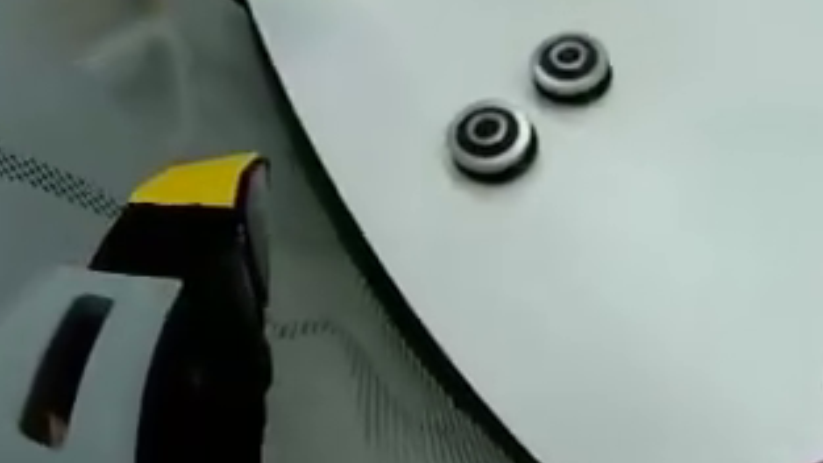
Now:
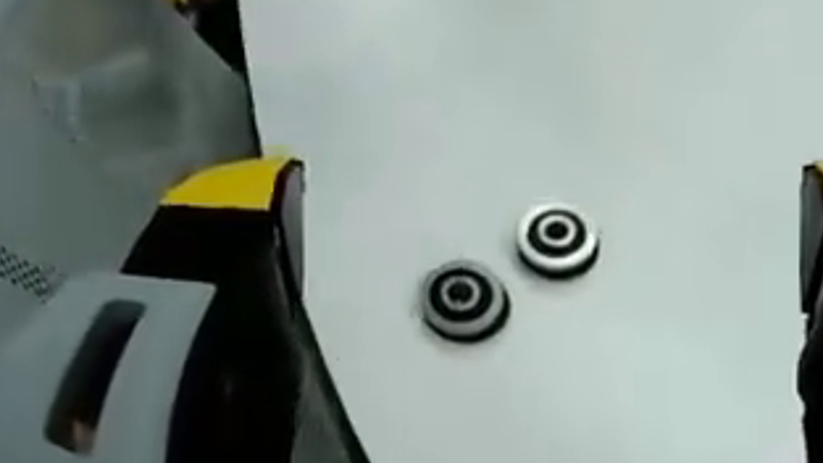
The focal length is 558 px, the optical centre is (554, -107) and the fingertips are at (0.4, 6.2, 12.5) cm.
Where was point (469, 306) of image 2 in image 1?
[497, 140]
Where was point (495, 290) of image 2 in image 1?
[521, 121]
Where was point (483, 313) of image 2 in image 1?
[511, 145]
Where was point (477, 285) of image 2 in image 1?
[502, 119]
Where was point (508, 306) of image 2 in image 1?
[535, 136]
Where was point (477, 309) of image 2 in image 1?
[505, 142]
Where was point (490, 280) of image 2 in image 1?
[514, 112]
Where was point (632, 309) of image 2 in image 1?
[654, 145]
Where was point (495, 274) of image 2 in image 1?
[517, 107]
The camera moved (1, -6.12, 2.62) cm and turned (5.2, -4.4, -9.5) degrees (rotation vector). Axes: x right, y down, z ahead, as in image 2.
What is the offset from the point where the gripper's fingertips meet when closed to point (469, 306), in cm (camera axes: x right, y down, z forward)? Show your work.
In image 1: (497, 140)
Lens distortion: too large to triangulate
Depth by eye ≈ 20.9 cm
Right of the camera ≈ -4.0 cm
Down from the camera ≈ 19.5 cm
Offset = (right, down, depth) - fingertips = (-4.0, 19.5, 20.9) - (0.4, 6.2, 12.5) = (-4.4, 13.3, 8.4) cm
Between the fingers? no
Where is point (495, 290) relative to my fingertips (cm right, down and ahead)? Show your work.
In image 1: (521, 121)
Lens distortion: too large to triangulate
Depth by eye ≈ 22.0 cm
Right of the camera ≈ -2.8 cm
Down from the camera ≈ 19.3 cm
Offset = (right, down, depth) - fingertips = (-2.8, 19.3, 22.0) - (0.4, 6.2, 12.5) = (-3.2, 13.1, 9.5) cm
Between the fingers? no
